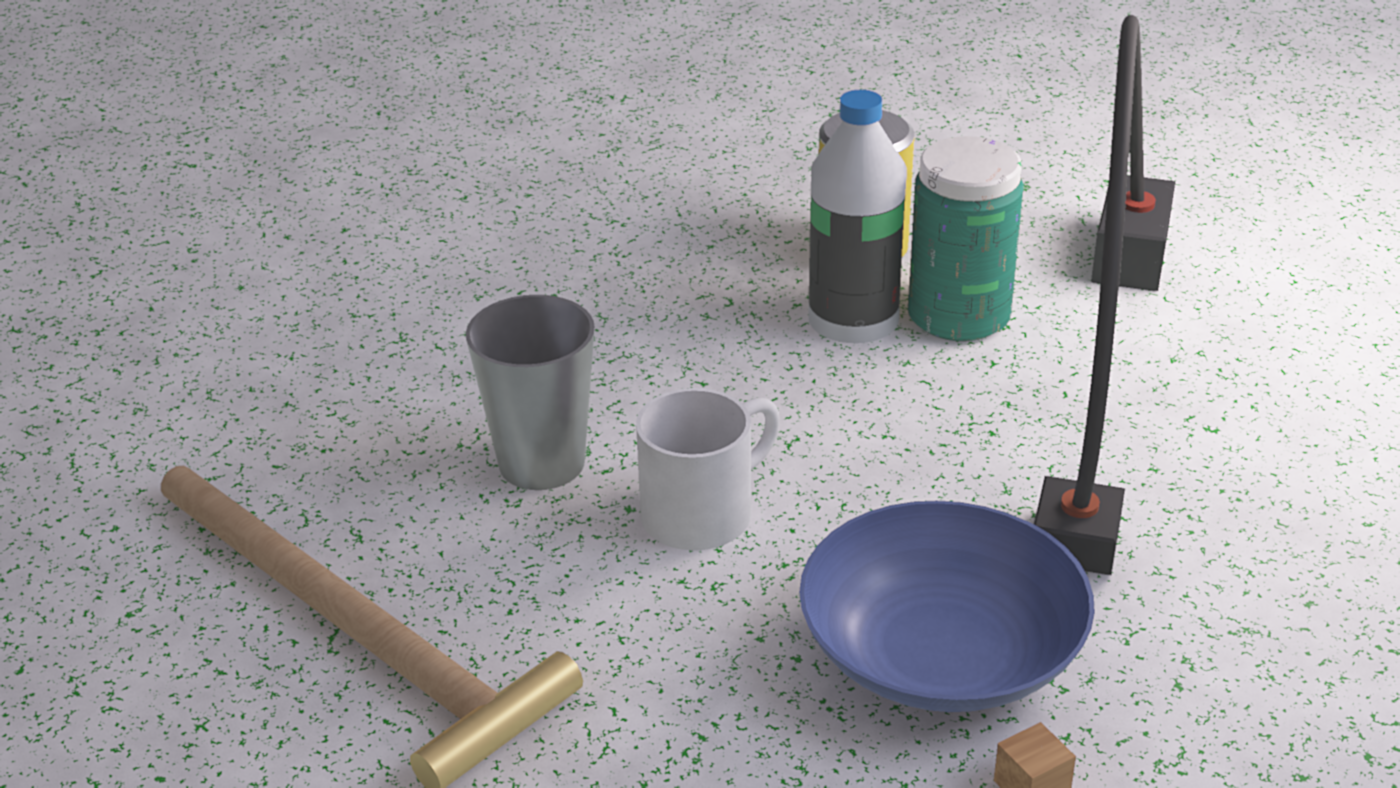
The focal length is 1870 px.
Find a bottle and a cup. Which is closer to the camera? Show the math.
Bottle: pixel (856, 227), depth ~ 134.7 cm
Cup: pixel (535, 395), depth ~ 121.4 cm
Depths: 121.4 < 134.7
Closer to the camera: cup
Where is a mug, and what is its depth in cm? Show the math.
Position in the image: (699, 483)
Edge pixels: (686, 549), (713, 390)
Span in pixels = sqrt((713 - 686)**2 + (549 - 390)**2) = 161 px
Actual span ~ 10.6 cm
Distance = focal length * actual span / span in pixels = 1870 * 10.6 / 161 = 123.1 cm
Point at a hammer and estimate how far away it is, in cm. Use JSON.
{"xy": [387, 639], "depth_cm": 112.4}
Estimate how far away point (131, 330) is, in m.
1.439
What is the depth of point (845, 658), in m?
1.114
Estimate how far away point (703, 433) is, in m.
1.252
